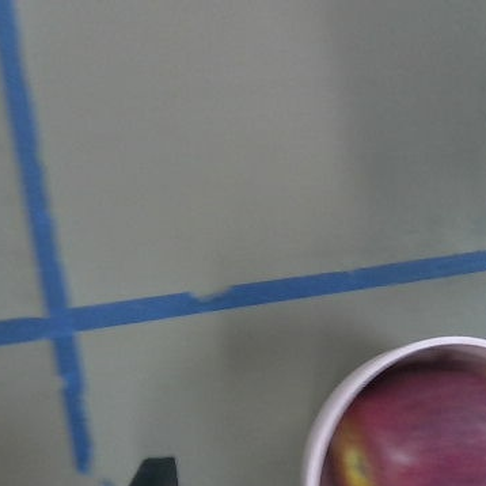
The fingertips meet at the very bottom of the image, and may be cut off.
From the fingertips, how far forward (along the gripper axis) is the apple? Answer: 75 mm
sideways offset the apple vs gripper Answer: 27 mm to the right
